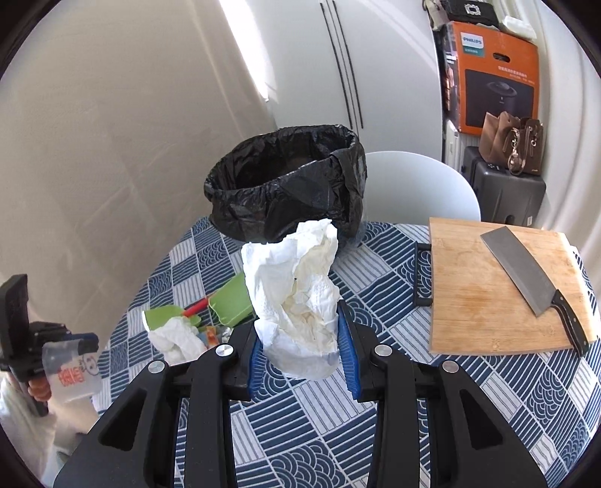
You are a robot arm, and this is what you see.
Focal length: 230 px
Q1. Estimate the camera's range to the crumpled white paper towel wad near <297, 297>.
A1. ~9.9 centimeters

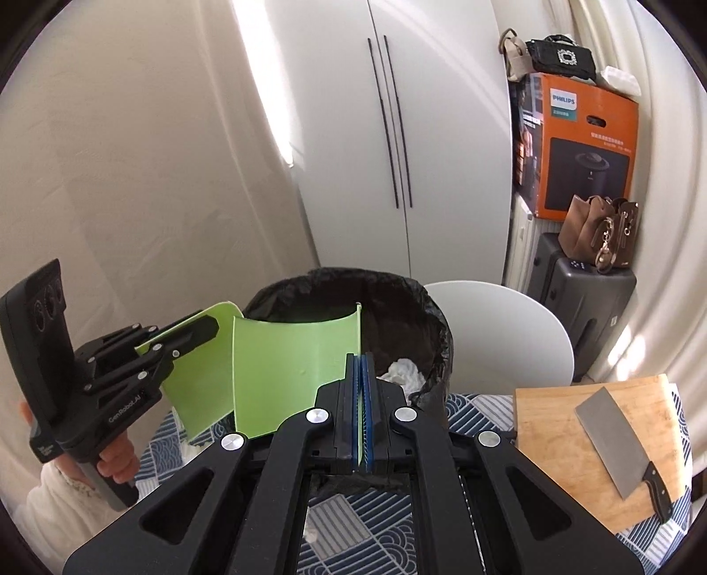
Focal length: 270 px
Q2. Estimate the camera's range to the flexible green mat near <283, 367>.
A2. ~15.7 centimeters

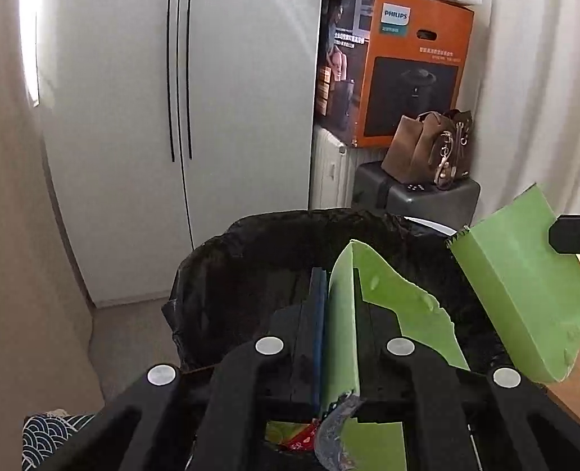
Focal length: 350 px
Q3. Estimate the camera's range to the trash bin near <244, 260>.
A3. ~29.0 centimeters

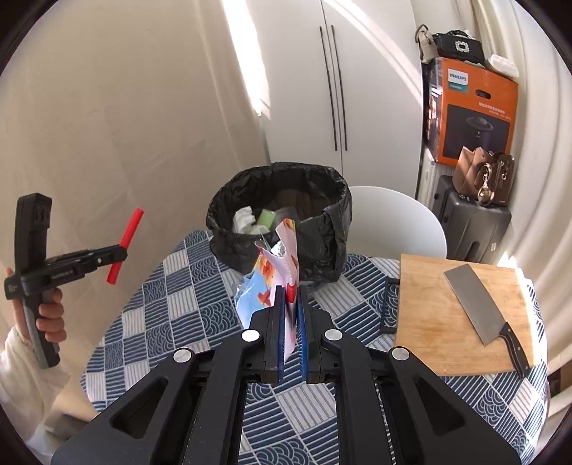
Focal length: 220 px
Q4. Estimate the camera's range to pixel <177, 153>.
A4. ~76.4 centimeters

